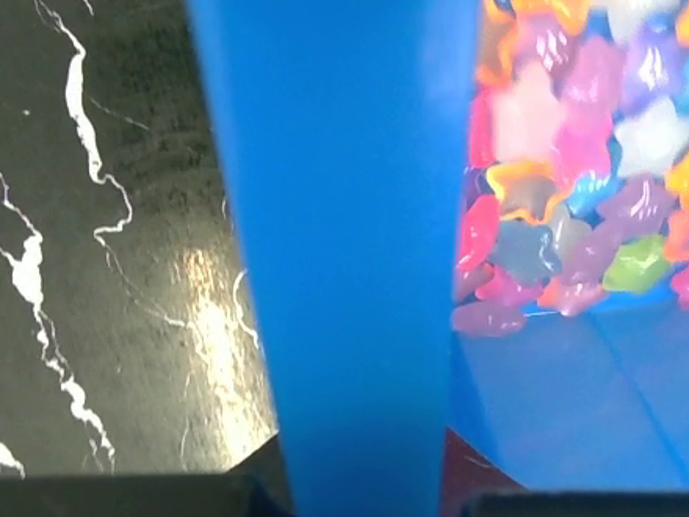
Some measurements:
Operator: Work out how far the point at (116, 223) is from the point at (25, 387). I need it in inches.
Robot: Roughly 3.1 in.
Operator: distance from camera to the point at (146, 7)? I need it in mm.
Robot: Roughly 248 mm.
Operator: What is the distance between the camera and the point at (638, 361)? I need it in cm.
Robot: Roughly 16.8 cm.
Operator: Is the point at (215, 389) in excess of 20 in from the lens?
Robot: No.
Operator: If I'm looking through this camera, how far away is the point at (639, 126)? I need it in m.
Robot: Roughly 0.158 m.
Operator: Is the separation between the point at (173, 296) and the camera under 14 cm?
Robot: No.
